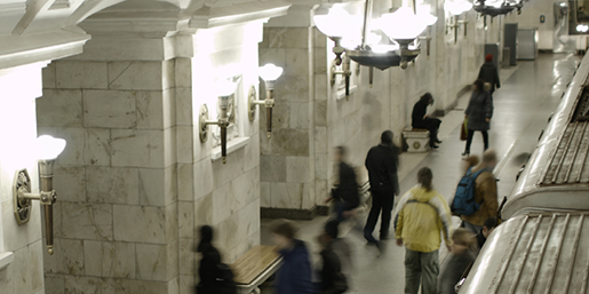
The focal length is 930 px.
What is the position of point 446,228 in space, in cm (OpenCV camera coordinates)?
(140, 75, 856)

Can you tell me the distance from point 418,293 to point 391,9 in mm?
8014

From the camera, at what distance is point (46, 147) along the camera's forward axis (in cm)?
661

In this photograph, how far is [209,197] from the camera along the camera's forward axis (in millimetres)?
9838

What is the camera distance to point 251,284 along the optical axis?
378 inches

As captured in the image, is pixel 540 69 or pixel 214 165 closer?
pixel 214 165

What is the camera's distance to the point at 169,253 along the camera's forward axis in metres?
9.25

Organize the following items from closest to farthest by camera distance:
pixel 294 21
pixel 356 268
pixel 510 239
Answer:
pixel 510 239 < pixel 356 268 < pixel 294 21

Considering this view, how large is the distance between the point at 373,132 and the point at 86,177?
7989mm

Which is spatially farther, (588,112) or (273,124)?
(273,124)

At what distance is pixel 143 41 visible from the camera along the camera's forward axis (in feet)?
29.1

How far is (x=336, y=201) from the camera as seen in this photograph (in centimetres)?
1042

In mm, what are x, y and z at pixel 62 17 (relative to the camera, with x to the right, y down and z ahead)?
(-1792, -997, 7160)

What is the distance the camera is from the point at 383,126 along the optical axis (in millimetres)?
17092

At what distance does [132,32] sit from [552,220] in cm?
503

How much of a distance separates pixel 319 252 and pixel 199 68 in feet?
10.1

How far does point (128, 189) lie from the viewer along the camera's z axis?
30.3ft

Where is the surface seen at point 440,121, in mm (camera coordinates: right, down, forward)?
(3193, -546, 20401)

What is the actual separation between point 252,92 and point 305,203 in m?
3.00

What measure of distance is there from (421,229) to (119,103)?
3.16 meters

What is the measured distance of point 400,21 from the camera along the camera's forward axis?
5778 millimetres

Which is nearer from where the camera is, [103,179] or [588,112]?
[588,112]

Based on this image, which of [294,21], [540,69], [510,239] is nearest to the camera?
[510,239]
